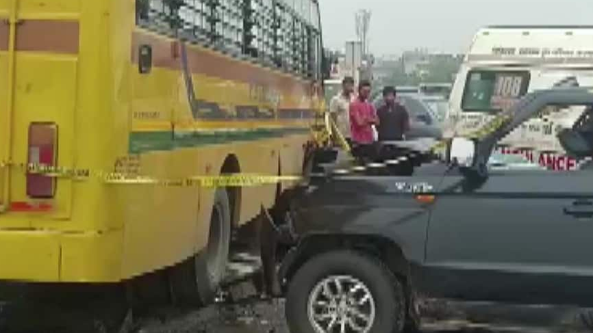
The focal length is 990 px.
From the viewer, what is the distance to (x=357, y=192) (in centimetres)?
627

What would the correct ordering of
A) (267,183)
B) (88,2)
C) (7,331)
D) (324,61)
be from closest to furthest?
(88,2) < (7,331) < (267,183) < (324,61)

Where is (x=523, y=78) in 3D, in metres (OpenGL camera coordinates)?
(3.49, 1.36, -15.18)

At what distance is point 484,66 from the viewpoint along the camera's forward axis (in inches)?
606

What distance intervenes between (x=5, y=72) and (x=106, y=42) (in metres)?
0.63

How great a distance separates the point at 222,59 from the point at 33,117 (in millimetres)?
2473

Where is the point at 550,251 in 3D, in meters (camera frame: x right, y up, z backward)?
(1.51, -0.51, -5.89)

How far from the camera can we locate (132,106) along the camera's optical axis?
5.96 meters

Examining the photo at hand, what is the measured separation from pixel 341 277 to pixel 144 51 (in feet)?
6.18

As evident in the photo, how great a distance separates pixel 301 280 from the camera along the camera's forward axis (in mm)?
6340

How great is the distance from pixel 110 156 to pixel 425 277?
6.72ft

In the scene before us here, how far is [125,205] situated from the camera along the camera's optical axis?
5974 mm

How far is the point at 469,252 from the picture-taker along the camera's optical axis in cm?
605

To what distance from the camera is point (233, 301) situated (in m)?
8.27

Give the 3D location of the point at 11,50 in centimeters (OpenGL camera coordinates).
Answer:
(-165, 68, -577)

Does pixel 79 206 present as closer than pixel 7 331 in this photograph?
Yes

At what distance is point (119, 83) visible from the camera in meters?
5.81

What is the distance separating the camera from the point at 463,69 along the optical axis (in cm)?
1559

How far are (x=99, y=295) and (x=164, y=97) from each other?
229 cm

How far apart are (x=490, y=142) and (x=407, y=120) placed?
8843 millimetres

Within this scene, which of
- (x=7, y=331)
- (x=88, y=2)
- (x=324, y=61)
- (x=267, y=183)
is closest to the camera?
(x=88, y=2)

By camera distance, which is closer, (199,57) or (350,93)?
(199,57)

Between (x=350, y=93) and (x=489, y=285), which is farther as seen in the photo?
(x=350, y=93)
